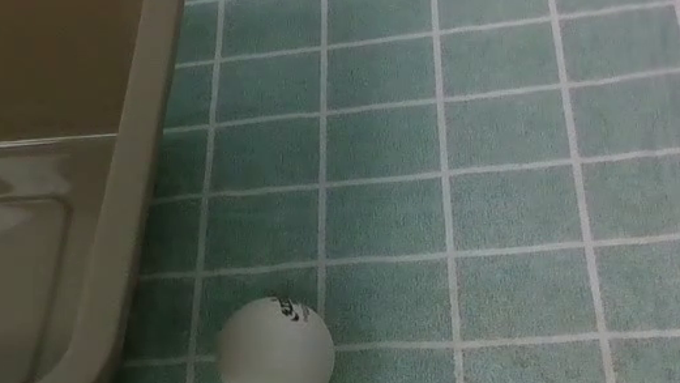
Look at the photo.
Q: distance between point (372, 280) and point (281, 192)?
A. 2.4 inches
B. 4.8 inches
A
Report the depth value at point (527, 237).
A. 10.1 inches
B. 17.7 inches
B
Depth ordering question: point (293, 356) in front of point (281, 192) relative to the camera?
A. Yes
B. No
A
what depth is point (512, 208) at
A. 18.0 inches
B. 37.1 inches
A
